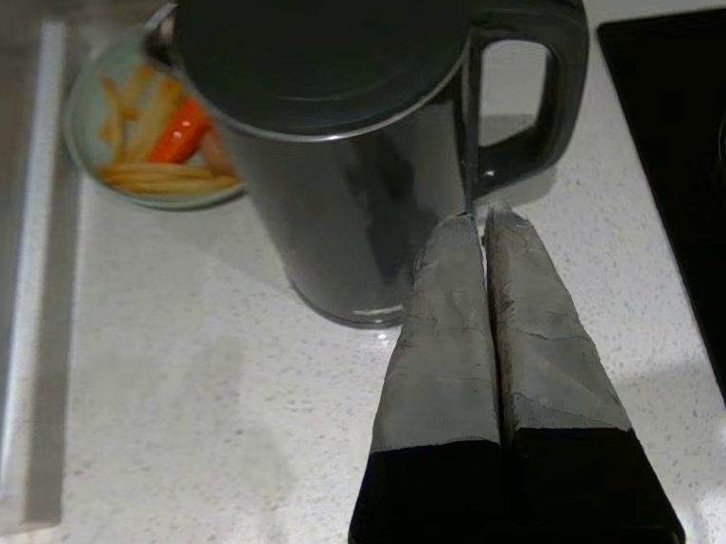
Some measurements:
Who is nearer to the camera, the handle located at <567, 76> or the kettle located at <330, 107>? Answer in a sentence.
Depth-wise, of the handle located at <567, 76> and the kettle located at <330, 107>, the nearer is the kettle.

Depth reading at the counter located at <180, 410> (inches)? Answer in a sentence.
Relative to the camera, the counter located at <180, 410> sits at a depth of 17.9 in.

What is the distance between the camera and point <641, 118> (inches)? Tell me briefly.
The camera is separated from point <641, 118> by 19.9 in.

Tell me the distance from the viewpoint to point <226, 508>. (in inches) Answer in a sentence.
From the viewpoint of this photo, point <226, 508> is 16.6 in away.

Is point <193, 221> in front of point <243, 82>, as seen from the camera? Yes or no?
no

